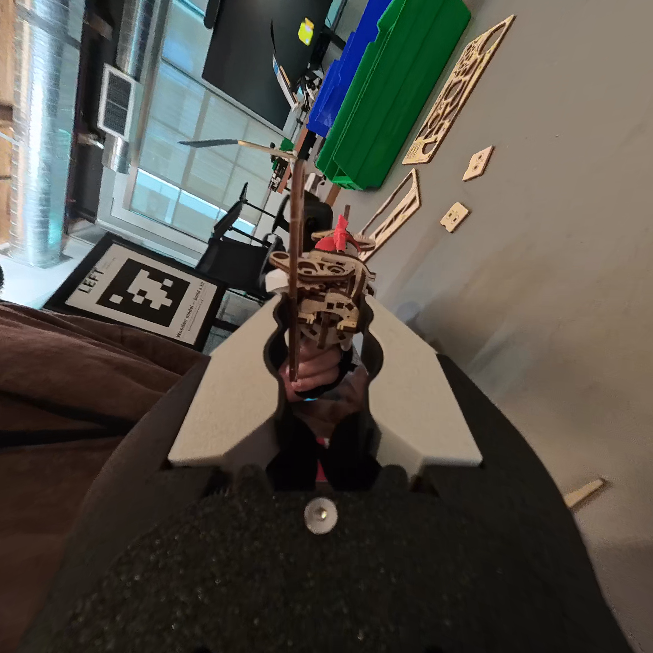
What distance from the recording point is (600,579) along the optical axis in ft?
0.385

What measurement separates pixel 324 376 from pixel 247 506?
0.223m

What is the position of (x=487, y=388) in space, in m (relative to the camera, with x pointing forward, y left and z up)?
(0.192, -0.113, -0.043)

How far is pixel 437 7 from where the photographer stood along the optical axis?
1.303ft

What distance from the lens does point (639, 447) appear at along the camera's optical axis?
0.120 meters

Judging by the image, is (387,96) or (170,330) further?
(170,330)

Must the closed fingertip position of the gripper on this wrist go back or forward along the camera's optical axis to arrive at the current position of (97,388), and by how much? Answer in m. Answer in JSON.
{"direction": "forward", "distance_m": 0.123}

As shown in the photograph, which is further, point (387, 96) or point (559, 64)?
point (387, 96)

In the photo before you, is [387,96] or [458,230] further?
[387,96]

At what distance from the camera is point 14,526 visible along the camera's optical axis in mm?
185

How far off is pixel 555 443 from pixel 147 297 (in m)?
0.777

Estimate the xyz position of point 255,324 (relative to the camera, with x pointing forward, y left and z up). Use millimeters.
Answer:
(109, 28, 1)

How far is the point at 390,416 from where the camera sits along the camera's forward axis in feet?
0.237

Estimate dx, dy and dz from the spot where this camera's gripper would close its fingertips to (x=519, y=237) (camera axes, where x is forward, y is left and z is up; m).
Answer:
(0.059, -0.149, 0.053)

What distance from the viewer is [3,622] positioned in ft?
0.503

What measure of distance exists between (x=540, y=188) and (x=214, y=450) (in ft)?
0.900

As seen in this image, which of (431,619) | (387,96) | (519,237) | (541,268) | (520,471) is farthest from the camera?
(387,96)

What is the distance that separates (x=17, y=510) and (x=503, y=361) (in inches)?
13.96

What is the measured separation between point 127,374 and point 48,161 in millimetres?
3745

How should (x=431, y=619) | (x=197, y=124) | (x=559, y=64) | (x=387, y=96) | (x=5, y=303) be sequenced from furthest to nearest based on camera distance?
(x=197, y=124), (x=387, y=96), (x=5, y=303), (x=559, y=64), (x=431, y=619)

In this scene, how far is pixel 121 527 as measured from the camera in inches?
2.03

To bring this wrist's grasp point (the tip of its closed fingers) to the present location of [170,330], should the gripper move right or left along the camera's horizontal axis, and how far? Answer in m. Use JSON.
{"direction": "left", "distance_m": 0.376}

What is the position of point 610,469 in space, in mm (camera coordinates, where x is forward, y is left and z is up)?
(126, -130, -66)

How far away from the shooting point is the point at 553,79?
23.5 cm

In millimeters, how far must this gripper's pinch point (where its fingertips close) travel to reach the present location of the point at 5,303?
437

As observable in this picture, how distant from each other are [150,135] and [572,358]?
19.398 feet

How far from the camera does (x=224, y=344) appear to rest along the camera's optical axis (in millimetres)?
99
